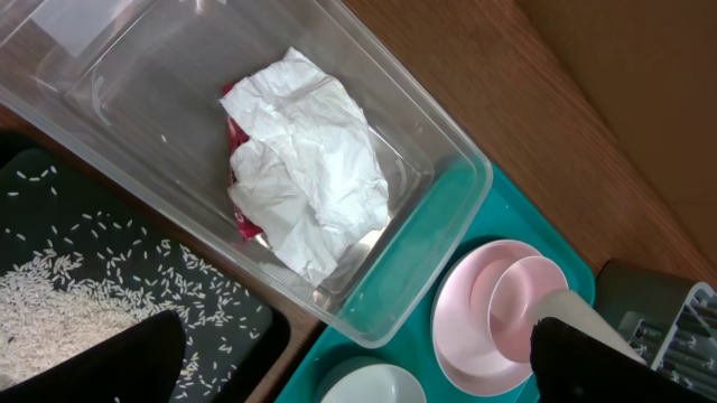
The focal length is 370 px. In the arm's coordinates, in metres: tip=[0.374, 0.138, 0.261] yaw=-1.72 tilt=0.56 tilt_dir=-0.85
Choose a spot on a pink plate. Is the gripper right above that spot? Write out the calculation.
Pink plate: at (484, 374)
Going straight down, the gripper lands at: (259, 232)
Gap right in the image ≈ 0.270 m
Gap up in the image ≈ -0.188 m
Image right, in the arm's axes = (cos(yaw), sin(yaw)) = (cos(-1.72), sin(-1.72)) = (-0.149, -0.989)
Image up, in the arm's axes = (-sin(yaw), cos(yaw)) = (0.989, -0.149)
Move = gap right * image right + gap up * image up = 0.270 * (-0.149, -0.989) + (-0.188) * (0.989, -0.149) = (-0.226, -0.239) m
Goal = tip + move = (0.374, 0.138) + (-0.226, -0.239) = (0.148, -0.101) m
Distance to move = sqrt((-0.226)^2 + (-0.239)^2) = 0.329 m
Lined up (within 0.02 m)? 0.329 >= 0.02, so no
